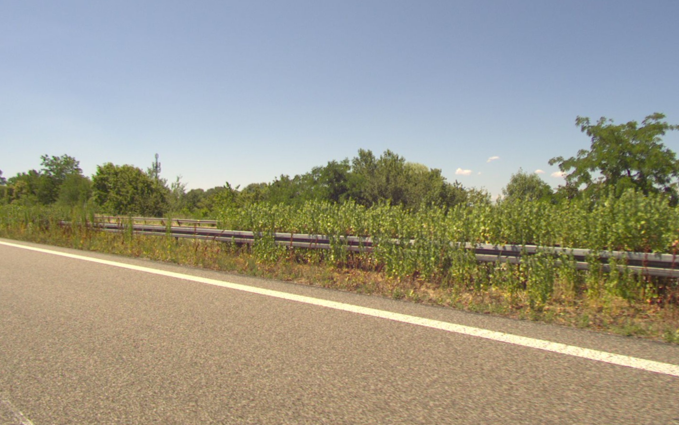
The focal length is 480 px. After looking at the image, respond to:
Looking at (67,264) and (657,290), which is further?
(67,264)

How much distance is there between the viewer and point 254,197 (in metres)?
53.7

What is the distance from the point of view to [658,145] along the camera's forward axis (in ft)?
85.7

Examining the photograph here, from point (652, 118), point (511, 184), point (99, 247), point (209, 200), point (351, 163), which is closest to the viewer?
point (99, 247)

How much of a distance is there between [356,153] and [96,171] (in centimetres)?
5511

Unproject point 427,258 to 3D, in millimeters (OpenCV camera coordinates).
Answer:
(1502, 755, 8067)

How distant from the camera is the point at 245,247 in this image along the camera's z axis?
43.2 feet

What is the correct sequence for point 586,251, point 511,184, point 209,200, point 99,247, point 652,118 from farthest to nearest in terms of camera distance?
1. point 209,200
2. point 511,184
3. point 652,118
4. point 99,247
5. point 586,251

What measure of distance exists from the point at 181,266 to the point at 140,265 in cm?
109

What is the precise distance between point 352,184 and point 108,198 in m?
49.3

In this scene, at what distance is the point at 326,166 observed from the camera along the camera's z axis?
42.0 m

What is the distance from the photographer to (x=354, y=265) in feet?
32.4

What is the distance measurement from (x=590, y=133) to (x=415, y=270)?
23644 millimetres

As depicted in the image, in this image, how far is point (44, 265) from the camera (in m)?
12.5

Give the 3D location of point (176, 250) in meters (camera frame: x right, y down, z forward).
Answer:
(-4.75, 1.07, 14.20)

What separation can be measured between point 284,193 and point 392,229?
3721 cm

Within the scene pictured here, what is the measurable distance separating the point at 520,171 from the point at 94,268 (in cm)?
2908

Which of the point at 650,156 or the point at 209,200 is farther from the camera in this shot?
the point at 209,200

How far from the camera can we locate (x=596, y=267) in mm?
6728

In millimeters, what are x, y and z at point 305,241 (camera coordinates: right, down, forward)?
(-781, 662, 11242)

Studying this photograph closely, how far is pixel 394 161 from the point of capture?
41701mm

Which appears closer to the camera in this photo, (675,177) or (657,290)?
(657,290)

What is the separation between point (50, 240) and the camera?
781 inches
